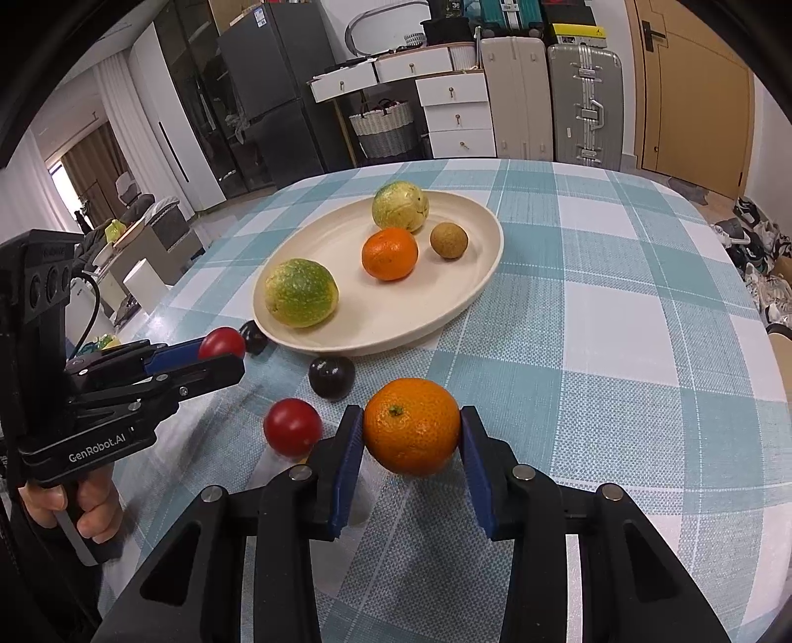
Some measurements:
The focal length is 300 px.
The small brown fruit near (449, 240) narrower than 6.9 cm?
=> Yes.
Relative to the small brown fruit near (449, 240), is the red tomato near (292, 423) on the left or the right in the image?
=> Left.
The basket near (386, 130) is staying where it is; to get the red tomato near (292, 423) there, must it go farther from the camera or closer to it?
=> Farther.
